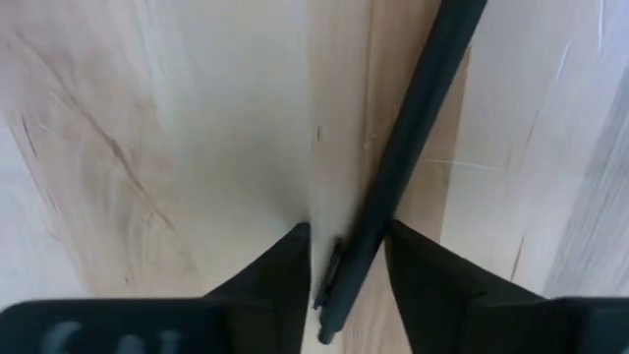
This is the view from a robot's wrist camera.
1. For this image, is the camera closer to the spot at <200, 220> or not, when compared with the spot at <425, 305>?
No
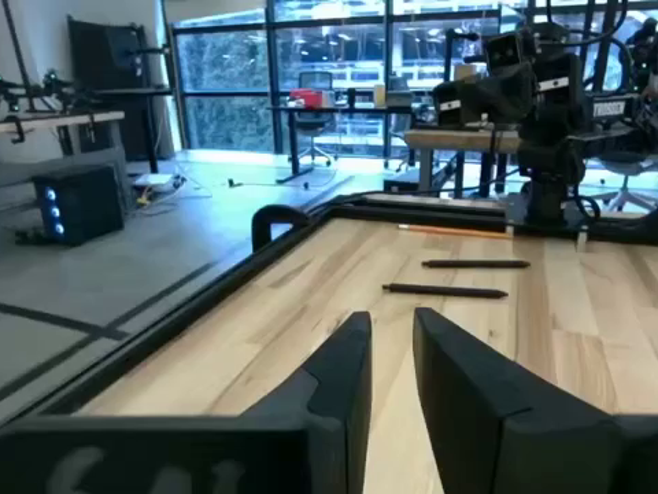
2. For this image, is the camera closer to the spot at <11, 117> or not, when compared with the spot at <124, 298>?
No
